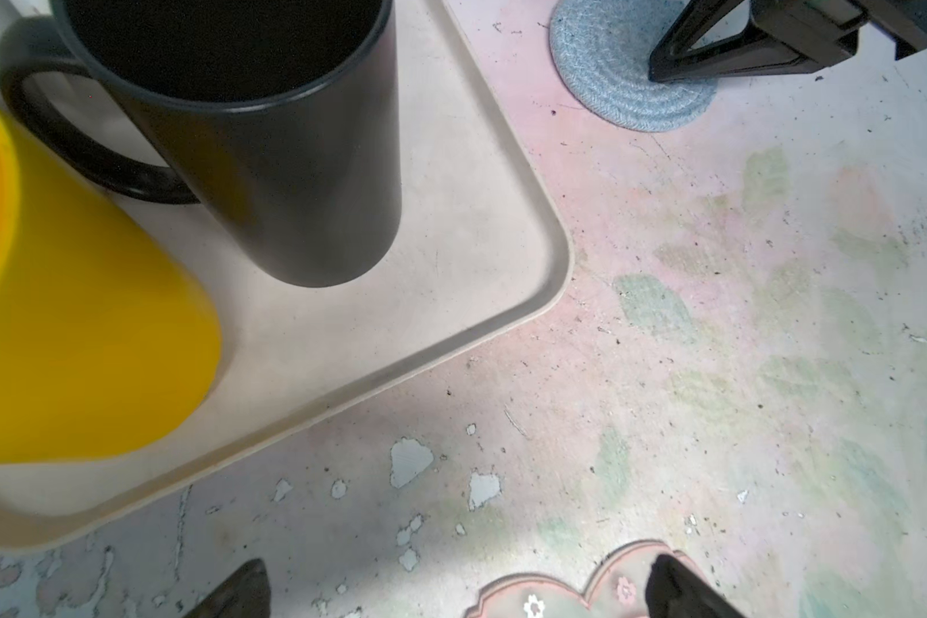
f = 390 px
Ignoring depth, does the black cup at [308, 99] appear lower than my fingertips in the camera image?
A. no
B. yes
A. no
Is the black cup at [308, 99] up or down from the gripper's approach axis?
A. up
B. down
A. up
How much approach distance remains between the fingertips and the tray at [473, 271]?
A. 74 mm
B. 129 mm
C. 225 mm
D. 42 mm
B. 129 mm
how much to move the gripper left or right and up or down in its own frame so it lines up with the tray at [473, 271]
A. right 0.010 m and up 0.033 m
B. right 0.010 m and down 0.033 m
A. right 0.010 m and up 0.033 m
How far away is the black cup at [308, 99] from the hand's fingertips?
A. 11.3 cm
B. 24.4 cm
A. 11.3 cm
